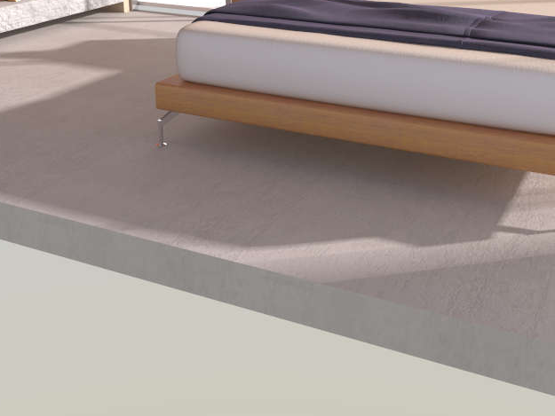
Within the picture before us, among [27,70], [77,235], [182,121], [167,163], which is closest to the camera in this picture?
[77,235]

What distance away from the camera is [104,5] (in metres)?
6.57

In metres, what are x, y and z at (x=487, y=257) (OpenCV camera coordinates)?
(0.73, 0.17, 2.76)

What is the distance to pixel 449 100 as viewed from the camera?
10.1 feet

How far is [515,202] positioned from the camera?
3.19 metres

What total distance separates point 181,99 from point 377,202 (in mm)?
1059

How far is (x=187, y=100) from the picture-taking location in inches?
141

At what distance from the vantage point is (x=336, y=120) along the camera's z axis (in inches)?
129

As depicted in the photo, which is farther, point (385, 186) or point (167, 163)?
point (167, 163)

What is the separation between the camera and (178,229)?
293cm

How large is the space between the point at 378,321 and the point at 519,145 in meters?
0.95

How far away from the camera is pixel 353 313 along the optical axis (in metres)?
2.57

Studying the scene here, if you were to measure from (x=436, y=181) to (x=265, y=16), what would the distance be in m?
1.12

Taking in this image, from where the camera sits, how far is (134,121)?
408cm

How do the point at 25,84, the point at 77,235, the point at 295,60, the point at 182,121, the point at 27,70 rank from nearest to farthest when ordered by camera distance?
the point at 77,235
the point at 295,60
the point at 182,121
the point at 25,84
the point at 27,70

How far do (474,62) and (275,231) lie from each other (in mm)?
1003

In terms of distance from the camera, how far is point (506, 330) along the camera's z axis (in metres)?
2.35

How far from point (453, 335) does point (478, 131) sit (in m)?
0.95

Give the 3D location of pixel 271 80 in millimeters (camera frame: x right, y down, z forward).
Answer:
(-27, -555, 3402)

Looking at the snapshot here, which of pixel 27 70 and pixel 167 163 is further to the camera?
pixel 27 70

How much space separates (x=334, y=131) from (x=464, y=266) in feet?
2.94

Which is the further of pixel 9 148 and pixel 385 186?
pixel 9 148

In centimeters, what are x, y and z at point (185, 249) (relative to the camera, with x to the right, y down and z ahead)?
(-33, 15, 279)
